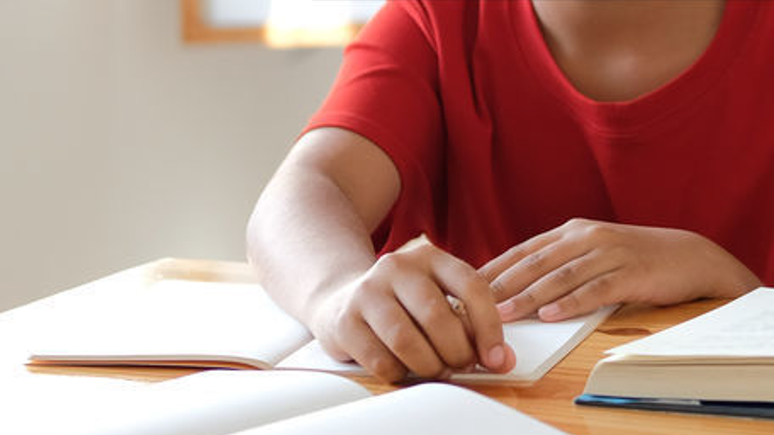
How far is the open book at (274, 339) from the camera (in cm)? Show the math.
Edge pixels: (48, 321), (585, 339)
Real span ≈ 31.3 cm
Span in pixels = sqrt((585 - 48)^2 + (339 - 321)^2) = 537 px
Focal length ≈ 2080 px
Depth = focal length * real span / span in pixels = 2080 * 31.3 / 537 = 121.2 cm
